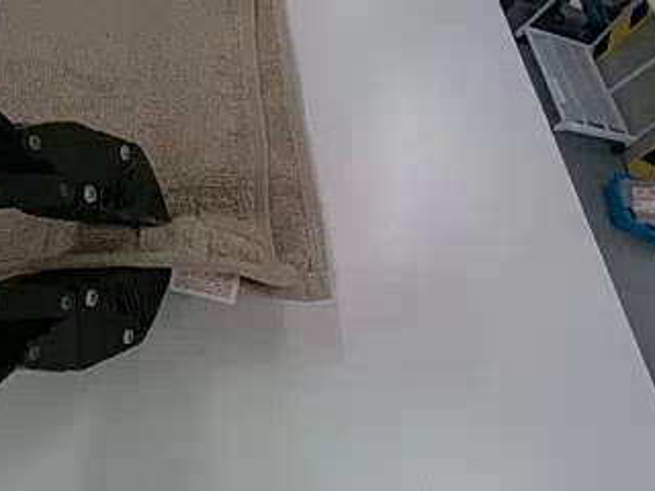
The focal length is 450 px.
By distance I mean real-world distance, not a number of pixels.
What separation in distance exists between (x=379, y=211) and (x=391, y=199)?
0.043ft

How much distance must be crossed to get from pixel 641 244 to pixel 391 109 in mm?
1847

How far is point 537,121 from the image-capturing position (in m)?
0.351

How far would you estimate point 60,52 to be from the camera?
8.59 inches

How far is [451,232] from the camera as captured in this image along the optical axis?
0.274m

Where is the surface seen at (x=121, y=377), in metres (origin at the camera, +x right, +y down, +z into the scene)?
(-0.083, 0.053, 0.176)

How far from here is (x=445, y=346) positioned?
23.7 cm

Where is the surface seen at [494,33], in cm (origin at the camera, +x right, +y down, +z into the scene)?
(14.5, -18.5, 38.7)

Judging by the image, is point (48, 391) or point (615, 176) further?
point (615, 176)

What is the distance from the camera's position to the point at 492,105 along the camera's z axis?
0.341 m

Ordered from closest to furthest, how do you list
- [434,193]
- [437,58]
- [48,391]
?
[48,391] → [434,193] → [437,58]

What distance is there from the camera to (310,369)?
0.683 feet

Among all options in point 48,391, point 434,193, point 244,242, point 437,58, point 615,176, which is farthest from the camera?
point 615,176

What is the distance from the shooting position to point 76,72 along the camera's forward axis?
0.714 ft

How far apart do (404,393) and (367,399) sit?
0.066 ft

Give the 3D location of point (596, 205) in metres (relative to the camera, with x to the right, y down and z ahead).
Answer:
(1.038, -0.154, 1.726)

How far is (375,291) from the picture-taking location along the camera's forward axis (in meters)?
0.238

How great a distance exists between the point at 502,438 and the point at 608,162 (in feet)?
6.639

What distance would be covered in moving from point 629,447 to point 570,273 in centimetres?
10.5

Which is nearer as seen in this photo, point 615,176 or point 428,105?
point 428,105

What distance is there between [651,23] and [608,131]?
1.602 ft

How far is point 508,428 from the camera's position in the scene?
229 mm

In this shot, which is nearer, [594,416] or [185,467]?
[185,467]
